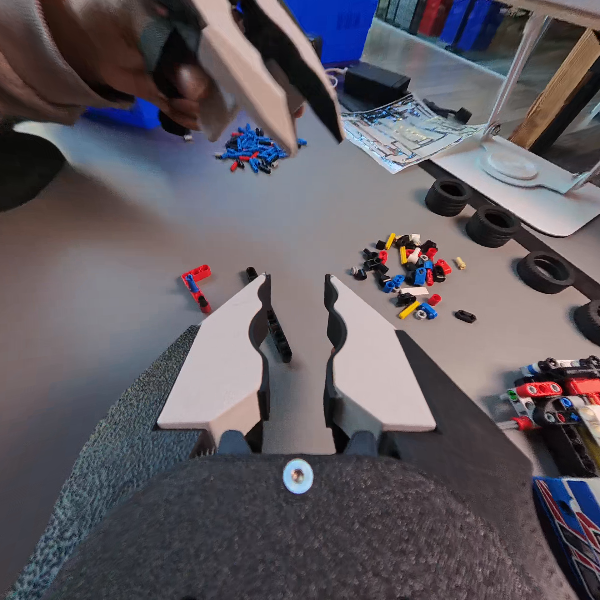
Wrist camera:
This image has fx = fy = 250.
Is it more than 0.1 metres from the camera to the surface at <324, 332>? Yep
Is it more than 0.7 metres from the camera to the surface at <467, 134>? Nope
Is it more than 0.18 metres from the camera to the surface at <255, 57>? Nope
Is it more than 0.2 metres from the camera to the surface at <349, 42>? Yep
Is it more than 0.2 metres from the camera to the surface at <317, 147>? Yep
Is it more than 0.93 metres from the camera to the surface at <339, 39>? Nope
